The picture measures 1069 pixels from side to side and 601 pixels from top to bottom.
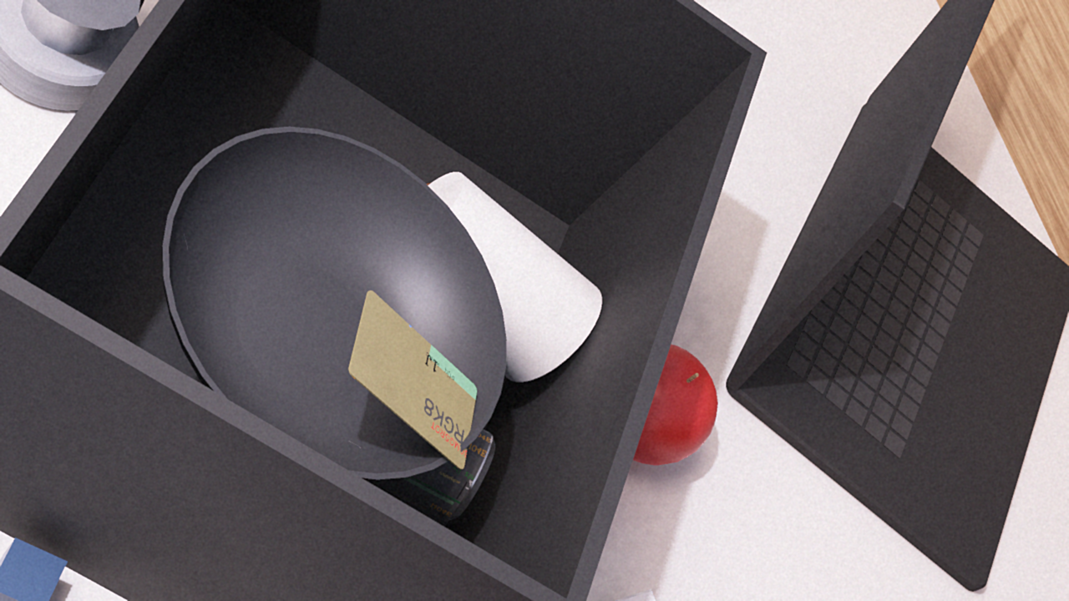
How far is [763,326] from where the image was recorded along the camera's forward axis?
1.083 m

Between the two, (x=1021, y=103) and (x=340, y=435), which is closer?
(x=340, y=435)

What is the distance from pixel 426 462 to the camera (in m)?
0.754

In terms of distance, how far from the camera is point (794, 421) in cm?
109.2

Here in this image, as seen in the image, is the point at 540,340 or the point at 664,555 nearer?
the point at 540,340

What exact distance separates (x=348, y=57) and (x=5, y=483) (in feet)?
1.293

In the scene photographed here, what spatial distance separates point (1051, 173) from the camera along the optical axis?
135.2 cm

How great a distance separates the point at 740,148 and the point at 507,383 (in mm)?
335

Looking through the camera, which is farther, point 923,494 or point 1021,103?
point 1021,103

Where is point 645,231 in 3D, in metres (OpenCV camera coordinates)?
(0.065, -0.040, 0.904)

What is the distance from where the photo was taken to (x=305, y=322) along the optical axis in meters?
0.794

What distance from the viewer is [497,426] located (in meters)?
0.950

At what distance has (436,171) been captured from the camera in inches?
41.08

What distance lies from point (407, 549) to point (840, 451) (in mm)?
507

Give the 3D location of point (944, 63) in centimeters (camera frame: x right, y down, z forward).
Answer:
(27.7, -16.0, 104.2)

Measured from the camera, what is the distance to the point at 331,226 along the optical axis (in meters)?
0.824

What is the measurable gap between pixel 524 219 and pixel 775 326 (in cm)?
18.6
